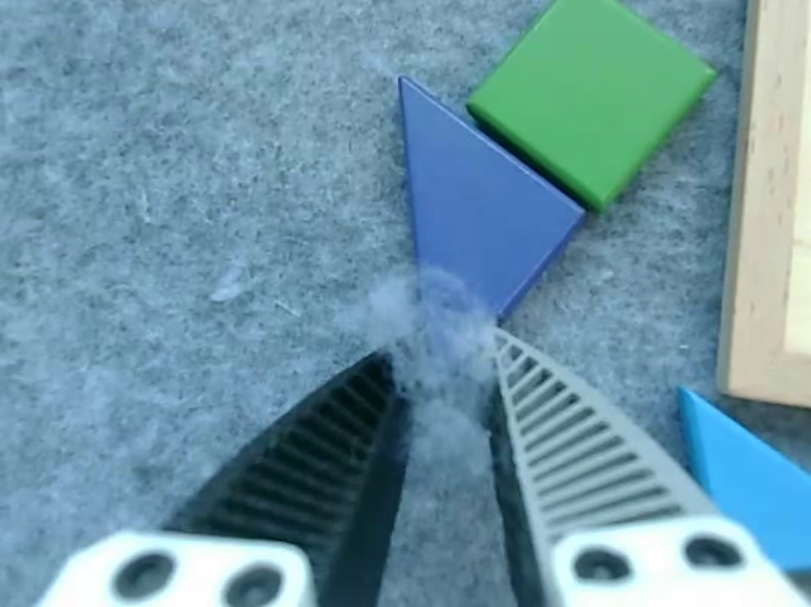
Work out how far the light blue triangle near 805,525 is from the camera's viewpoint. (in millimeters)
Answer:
116 mm from the camera.
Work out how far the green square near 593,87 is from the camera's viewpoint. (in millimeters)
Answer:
130 mm from the camera.
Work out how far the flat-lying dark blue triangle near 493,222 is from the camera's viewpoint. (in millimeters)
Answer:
127 mm from the camera.
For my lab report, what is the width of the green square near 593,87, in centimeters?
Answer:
Just about 3.3 cm.
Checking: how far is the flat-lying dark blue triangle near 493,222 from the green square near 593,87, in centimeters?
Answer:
Around 3.2 cm, point to point.
